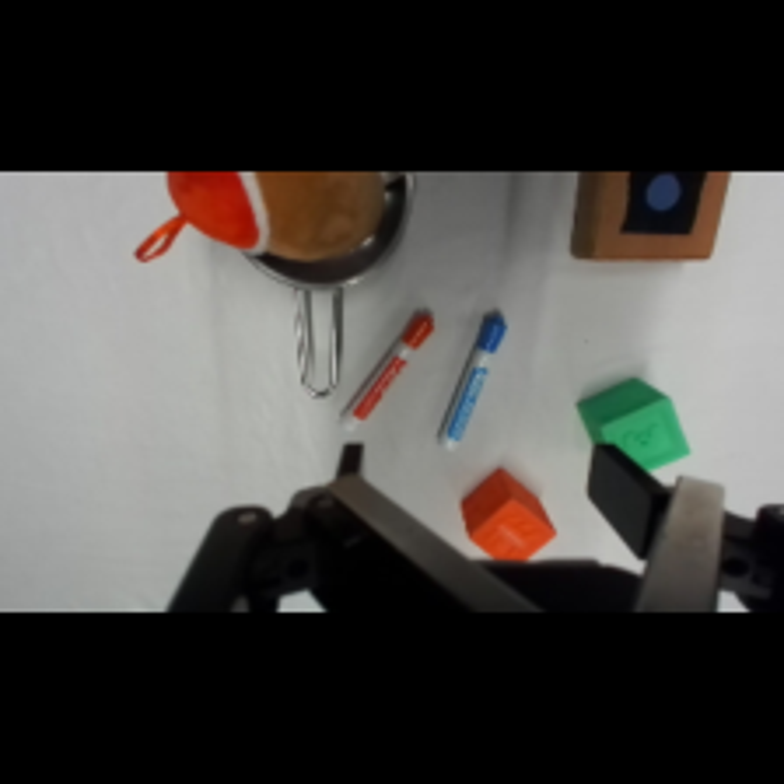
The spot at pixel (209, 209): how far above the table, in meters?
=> It's 0.091 m up.
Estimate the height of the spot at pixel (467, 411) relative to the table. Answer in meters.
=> Its height is 0.015 m.
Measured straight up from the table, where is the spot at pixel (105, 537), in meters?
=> It's 0.000 m up.
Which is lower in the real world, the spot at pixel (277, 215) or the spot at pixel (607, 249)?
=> The spot at pixel (607, 249) is lower.
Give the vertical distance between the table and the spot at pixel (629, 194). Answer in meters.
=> It's 0.037 m up.
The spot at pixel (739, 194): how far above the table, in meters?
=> It's 0.000 m up.
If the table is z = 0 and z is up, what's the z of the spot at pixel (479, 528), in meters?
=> Its height is 0.048 m.
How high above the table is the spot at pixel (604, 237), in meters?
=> Its height is 0.037 m.
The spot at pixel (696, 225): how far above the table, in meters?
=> Its height is 0.038 m.
